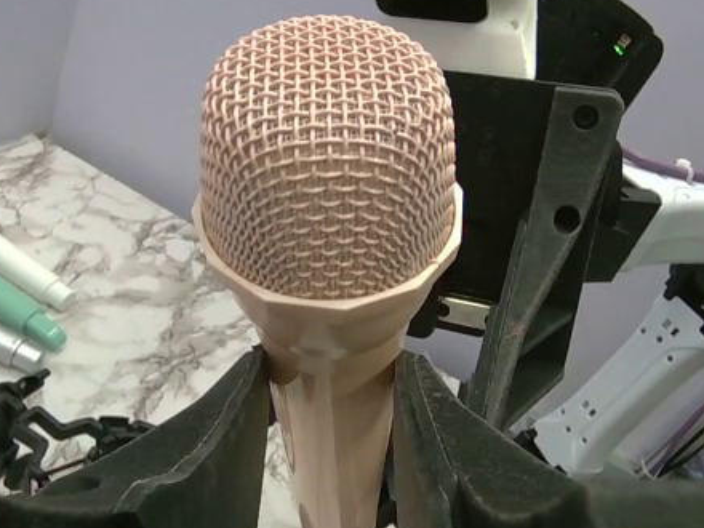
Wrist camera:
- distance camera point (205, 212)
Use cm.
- 10.4 centimetres.
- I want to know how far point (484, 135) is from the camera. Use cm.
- 21.5 centimetres.
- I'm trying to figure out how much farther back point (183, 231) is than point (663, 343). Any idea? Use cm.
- 38.1 centimetres.
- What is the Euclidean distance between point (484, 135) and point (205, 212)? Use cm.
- 13.5 centimetres.
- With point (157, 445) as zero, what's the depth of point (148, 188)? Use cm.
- 87.6 centimetres.
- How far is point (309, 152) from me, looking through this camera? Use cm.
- 9.0 centimetres.
